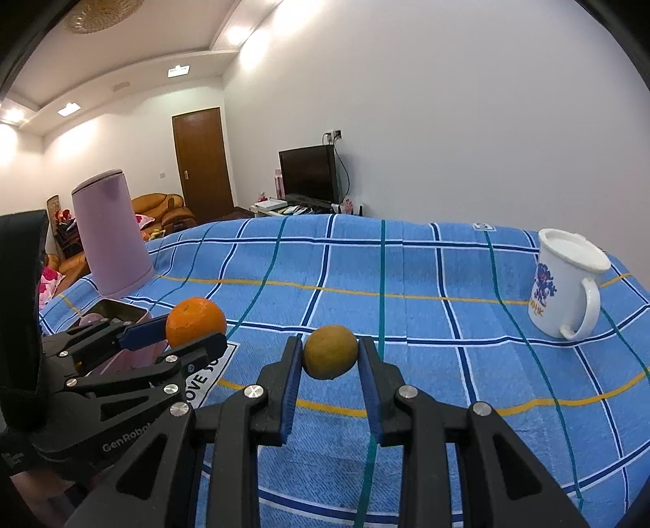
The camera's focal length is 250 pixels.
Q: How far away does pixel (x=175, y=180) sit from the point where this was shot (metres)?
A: Approximately 3.449 metres
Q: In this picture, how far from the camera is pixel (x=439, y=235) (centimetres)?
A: Approximately 30.9 centimetres
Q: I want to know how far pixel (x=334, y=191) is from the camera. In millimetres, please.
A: Approximately 1731 millimetres
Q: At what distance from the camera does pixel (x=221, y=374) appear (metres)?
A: Approximately 0.201 metres
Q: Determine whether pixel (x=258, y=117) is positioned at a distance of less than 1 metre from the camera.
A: No
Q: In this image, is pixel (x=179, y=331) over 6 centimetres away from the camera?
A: Yes
